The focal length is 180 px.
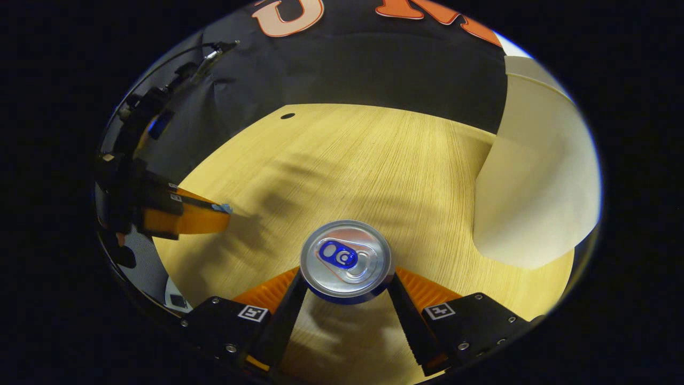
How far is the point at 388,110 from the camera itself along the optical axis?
17.05 inches

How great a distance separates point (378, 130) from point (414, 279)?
1.159 ft

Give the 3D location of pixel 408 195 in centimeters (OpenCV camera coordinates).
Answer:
(9.5, -0.3, 23.5)

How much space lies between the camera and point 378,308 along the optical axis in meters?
0.141

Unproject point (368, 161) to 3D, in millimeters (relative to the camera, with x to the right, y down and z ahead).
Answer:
(45, -72, 293)

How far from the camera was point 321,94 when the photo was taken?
1.620ft

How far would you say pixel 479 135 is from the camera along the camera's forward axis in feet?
1.057

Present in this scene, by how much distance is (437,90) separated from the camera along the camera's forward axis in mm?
321

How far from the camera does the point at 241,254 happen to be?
201mm

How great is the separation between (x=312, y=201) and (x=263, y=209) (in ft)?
0.267

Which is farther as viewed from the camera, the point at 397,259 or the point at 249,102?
the point at 249,102

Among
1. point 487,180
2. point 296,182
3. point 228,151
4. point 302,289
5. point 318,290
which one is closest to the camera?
point 318,290

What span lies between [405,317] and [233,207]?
30.5 cm

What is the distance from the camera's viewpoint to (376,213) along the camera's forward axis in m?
0.222

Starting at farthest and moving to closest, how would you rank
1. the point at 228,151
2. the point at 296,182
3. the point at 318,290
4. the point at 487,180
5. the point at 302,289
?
the point at 228,151
the point at 296,182
the point at 487,180
the point at 302,289
the point at 318,290

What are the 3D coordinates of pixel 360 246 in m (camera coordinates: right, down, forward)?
(0.012, 0.036, 0.106)

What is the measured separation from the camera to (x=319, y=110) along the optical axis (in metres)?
0.486

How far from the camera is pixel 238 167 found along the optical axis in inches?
13.46

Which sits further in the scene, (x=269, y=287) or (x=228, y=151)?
(x=228, y=151)

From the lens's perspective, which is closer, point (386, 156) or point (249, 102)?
point (386, 156)

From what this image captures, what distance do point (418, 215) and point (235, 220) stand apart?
0.917 feet

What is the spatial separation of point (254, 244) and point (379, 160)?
25.2 cm

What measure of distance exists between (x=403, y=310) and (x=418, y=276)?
4.0 cm
